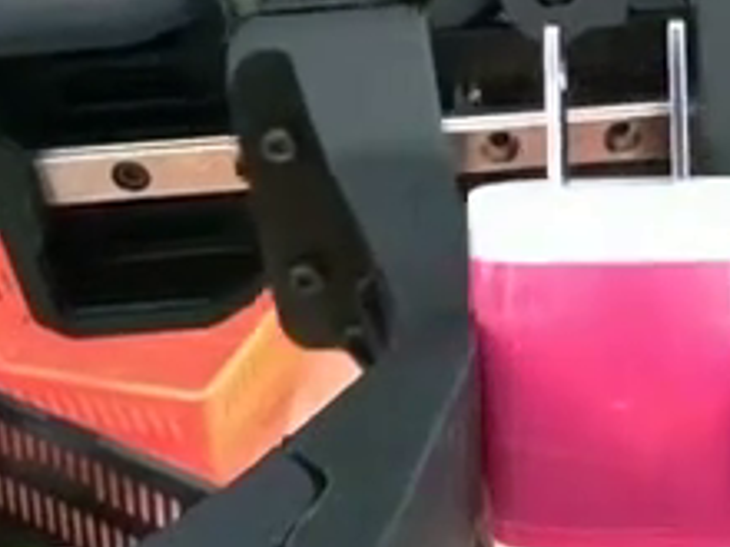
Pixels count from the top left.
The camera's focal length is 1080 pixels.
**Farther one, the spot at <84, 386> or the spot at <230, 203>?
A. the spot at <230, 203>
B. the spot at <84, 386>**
B.

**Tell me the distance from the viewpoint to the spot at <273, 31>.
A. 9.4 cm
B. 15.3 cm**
B.

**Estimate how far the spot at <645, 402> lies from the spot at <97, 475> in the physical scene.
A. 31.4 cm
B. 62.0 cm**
A.

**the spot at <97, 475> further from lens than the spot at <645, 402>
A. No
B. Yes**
B.

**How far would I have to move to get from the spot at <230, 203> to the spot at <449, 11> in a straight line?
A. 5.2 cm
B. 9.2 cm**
A.

